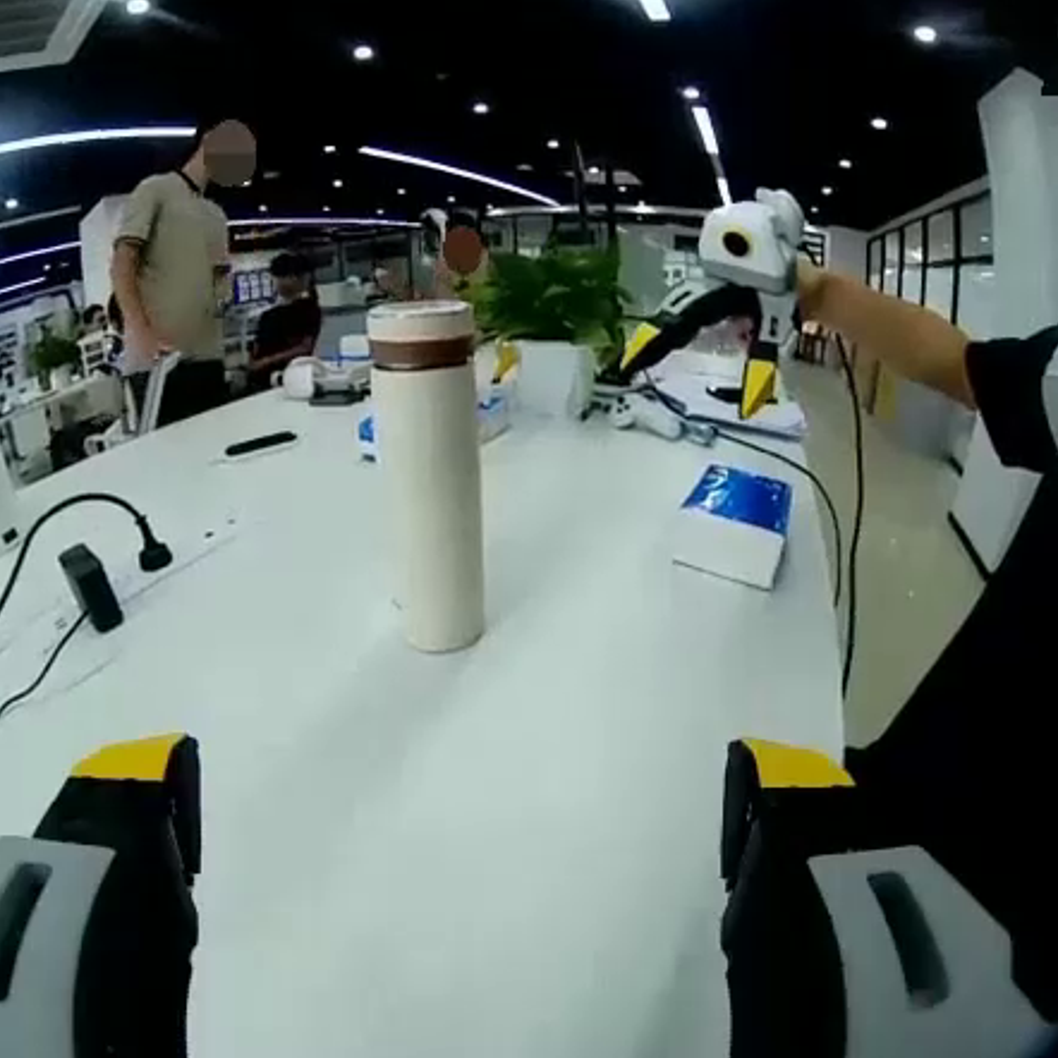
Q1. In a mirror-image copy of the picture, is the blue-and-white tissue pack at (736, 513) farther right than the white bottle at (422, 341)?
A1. no

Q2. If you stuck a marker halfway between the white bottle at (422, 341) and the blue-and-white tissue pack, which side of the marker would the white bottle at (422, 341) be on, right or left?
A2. left

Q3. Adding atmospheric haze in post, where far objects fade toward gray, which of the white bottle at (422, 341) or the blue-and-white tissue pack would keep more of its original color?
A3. the white bottle

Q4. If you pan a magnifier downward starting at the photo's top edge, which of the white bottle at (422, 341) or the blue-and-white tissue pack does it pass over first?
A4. the white bottle

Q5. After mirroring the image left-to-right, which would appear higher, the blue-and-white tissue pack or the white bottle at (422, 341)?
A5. the white bottle

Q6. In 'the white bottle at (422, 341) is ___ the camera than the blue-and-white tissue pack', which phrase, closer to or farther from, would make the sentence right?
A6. closer to

